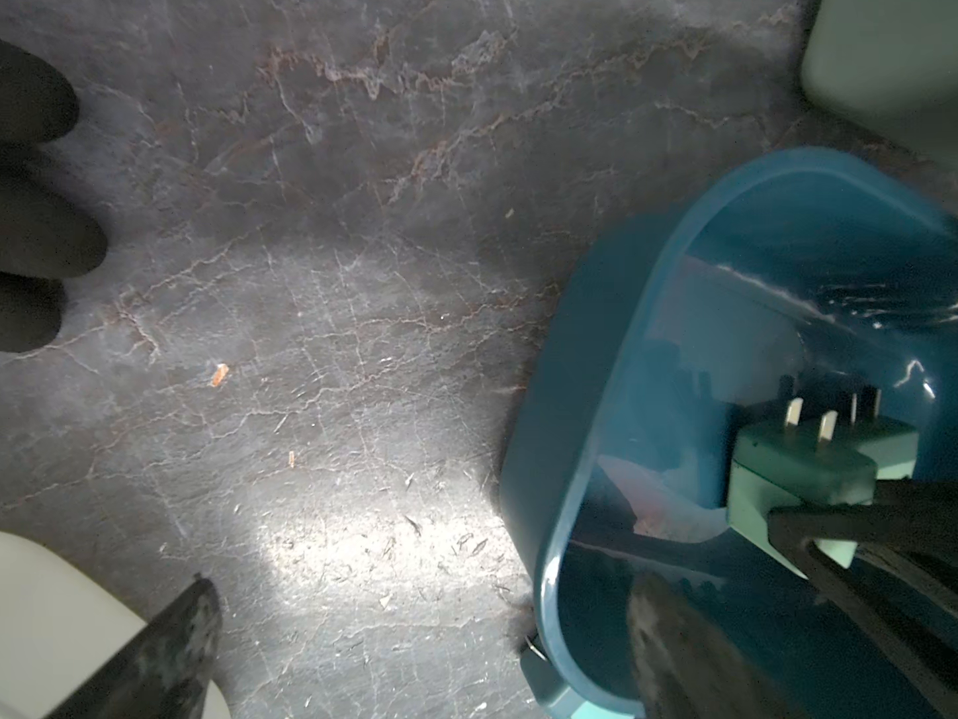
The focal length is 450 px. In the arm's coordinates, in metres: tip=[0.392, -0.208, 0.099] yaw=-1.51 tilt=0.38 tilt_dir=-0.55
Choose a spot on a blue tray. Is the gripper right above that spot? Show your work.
Blue tray: pixel (807, 283)
Spot straight below the gripper: (371, 470)
Offset right in the image ≈ 0.188 m
Offset up in the image ≈ 0.069 m
Image right, in the arm's axes = (cos(yaw), sin(yaw)) = (cos(-1.51), sin(-1.51)) = (0.061, -0.998)
Image up, in the arm's axes = (-sin(yaw), cos(yaw)) = (0.998, 0.061)
Move = offset right * image right + offset up * image up = 0.188 * (0.061, -0.998) + 0.069 * (0.998, 0.061) = (0.080, -0.183) m
Goal = tip + move = (0.392, -0.208) + (0.080, -0.183) = (0.472, -0.391) m
Length of the move = sqrt(0.080^2 + (-0.183)^2) = 0.200 m
Lined up (within 0.02 m)? 0.200 >= 0.02, so no
